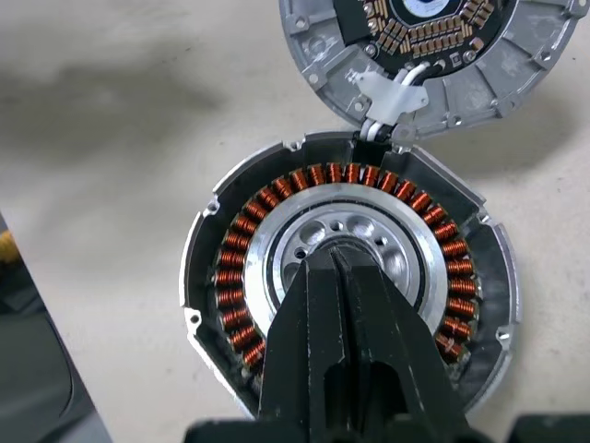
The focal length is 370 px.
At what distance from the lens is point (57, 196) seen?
163 mm

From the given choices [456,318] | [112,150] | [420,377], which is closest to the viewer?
[420,377]

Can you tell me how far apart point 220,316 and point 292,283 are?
0.109ft

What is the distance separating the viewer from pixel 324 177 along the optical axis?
0.122 metres

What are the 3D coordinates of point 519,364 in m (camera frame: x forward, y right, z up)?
(0.121, 0.075, -0.047)

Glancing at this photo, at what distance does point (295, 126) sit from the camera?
16.7 centimetres

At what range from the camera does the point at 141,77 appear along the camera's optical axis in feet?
0.618

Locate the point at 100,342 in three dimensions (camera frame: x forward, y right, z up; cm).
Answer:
(13.5, -7.4, -4.5)

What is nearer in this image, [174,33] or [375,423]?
[375,423]

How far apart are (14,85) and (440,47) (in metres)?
0.214

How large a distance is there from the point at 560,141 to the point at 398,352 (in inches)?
5.66

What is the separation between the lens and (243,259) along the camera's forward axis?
0.366 ft

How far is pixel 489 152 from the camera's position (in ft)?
0.493

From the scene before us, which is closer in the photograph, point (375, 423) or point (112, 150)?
point (375, 423)

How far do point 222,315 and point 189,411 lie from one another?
0.045 m

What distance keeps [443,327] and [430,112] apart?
0.223 feet

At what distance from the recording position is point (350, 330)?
0.228 ft

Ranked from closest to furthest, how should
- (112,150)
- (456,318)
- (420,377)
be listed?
(420,377)
(456,318)
(112,150)

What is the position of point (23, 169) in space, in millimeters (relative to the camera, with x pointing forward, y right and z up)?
(169, -130, 27)

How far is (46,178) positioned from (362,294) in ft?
0.539

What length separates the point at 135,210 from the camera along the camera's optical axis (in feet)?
0.513

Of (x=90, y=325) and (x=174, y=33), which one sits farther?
(x=174, y=33)

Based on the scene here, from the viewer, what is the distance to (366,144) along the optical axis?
121 mm
